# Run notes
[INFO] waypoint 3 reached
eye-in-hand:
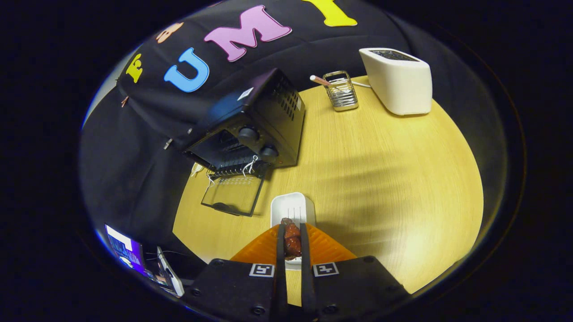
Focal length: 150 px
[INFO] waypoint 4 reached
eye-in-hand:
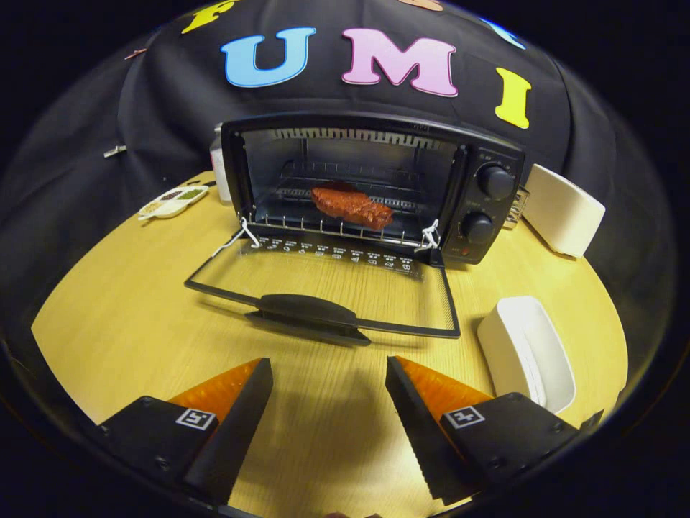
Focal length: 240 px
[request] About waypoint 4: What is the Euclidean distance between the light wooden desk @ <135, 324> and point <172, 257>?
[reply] 131 millimeters
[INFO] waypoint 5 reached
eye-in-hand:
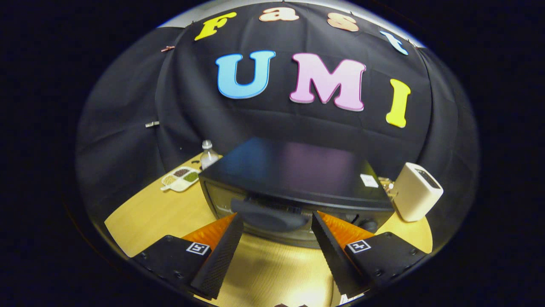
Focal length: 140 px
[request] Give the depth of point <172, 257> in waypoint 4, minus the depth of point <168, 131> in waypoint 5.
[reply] -398 millimeters
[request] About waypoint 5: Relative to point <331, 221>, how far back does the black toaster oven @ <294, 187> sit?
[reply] 71 millimeters
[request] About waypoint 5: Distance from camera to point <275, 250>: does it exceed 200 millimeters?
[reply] yep
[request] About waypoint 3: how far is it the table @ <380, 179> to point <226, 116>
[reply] 301 millimeters
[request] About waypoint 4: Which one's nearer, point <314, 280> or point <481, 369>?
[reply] point <481, 369>
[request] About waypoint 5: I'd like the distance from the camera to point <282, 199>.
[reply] 169 millimeters
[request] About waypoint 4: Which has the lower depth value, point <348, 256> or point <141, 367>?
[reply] point <141, 367>
